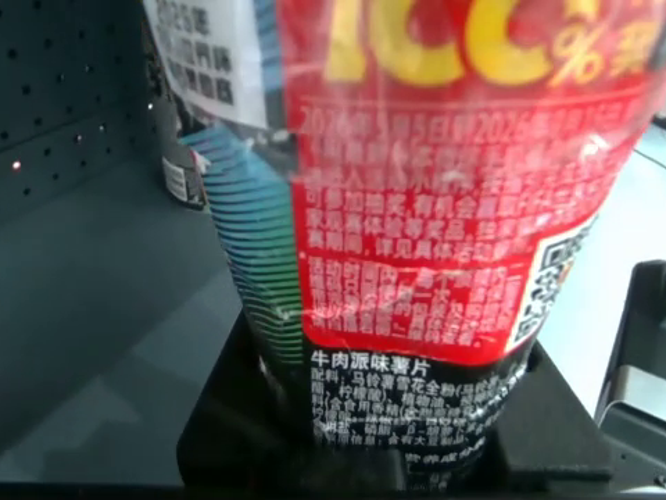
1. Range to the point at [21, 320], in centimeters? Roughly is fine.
27 cm
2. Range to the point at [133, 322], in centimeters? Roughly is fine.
28 cm
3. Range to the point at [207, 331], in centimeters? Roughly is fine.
29 cm
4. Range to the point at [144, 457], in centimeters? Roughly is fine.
23 cm
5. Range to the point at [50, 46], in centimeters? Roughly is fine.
28 cm
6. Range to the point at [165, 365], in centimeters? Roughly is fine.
26 cm
